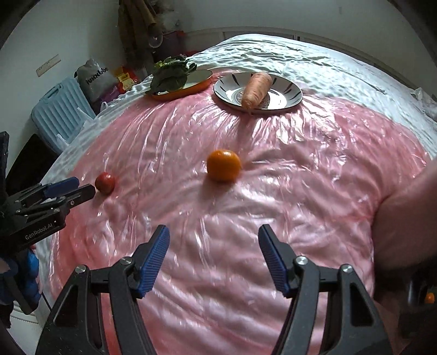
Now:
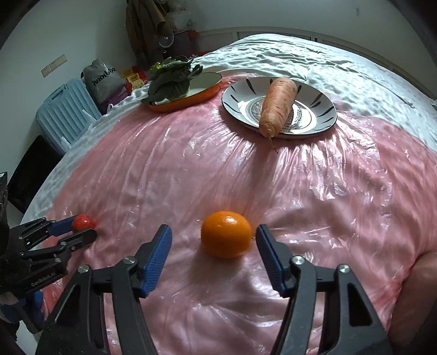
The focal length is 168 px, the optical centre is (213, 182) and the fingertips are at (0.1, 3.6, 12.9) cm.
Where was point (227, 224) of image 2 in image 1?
[224, 154]
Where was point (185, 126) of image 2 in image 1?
[187, 107]
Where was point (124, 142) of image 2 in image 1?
[137, 121]
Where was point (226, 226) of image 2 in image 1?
[224, 155]
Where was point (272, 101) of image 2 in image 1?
[250, 88]
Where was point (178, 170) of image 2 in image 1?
[186, 133]
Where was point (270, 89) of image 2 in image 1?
[249, 80]
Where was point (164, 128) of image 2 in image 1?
[171, 109]
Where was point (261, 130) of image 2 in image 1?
[242, 105]
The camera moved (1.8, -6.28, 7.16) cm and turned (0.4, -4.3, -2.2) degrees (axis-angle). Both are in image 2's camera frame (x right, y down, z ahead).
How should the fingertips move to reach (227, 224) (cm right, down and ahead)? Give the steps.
Same point in image 1: (224, 154)
Lens distortion: small
Corrected for the turn = (224, 154) rotated by (-0.4, 4.3, 2.2) degrees = (238, 156)
Disparity in y = 156 - 224 = -68 px
Pixels from centre = 156 - 182 = -26 px
Depth = (focal length * move down - pixels from centre * move ahead) / disparity = (168 * (-6.28) - (-26) * 7.16) / (-68) = (-1055.04 - (-186.16)) / (-68) = -868.88 / (-68) = 12.8 cm
Right of the camera = (x - centre x) * depth / focal length = (227 - 213) * 12.8 / 168 = 1.1 cm
Down from the camera = (y - centre y) * depth / focal length = (224 - 182) * 12.8 / 168 = 3.2 cm
From the fingertips = (right, down, depth) - fingertips = (1.1, 3.2, 12.8) - (0.1, 3.6, 12.9) = (1.0, -0.4, -0.1) cm
Is that point where the fingertips would close? yes
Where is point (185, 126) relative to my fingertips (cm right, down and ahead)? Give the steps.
Same point in image 1: (187, 107)
Lens distortion: too large to triangulate
Depth: about 22.7 cm
Right of the camera: about -4.0 cm
Down from the camera: about -8.0 cm
From the fingertips = (right, down, depth) - fingertips = (-4.0, -8.0, 22.7) - (0.1, 3.6, 12.9) = (-4.1, -11.6, 9.8) cm
Is that point where the fingertips would close? no
